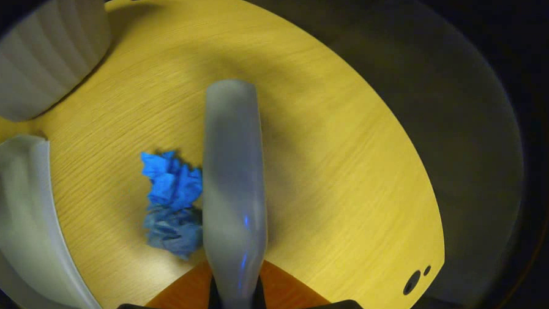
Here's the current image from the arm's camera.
greater camera distance (the spot at pixel (x=267, y=126), the spot at pixel (x=155, y=226)) ... spot at pixel (x=267, y=126)
depth of the spot at pixel (x=170, y=303) (centimeters) ... 5.8
nearer item, the spot at pixel (x=300, y=212) vs the spot at pixel (x=302, y=298) ... spot at pixel (x=302, y=298)
